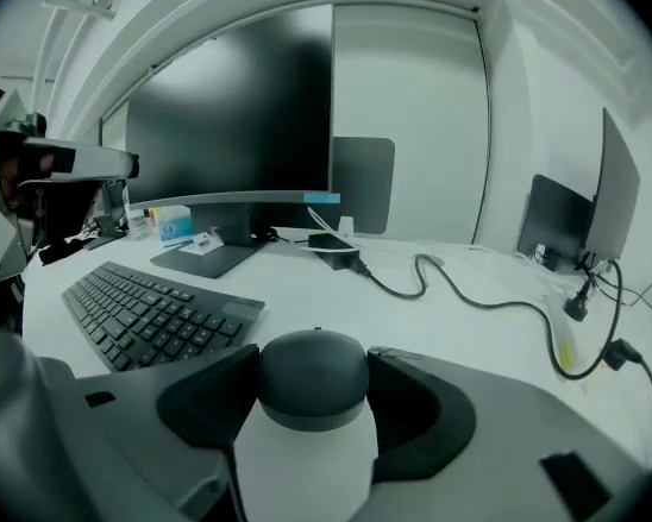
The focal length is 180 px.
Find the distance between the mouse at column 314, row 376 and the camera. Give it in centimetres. About 8.3 centimetres from the camera.
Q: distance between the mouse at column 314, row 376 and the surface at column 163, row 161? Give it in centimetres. approx 42.7 centimetres
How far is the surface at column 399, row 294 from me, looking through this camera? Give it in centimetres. Estimated at 22.8 centimetres.
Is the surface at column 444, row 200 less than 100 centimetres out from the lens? yes
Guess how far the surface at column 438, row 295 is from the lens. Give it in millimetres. Around 235 millimetres.
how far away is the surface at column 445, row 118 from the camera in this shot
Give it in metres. Looks like 0.480 metres.
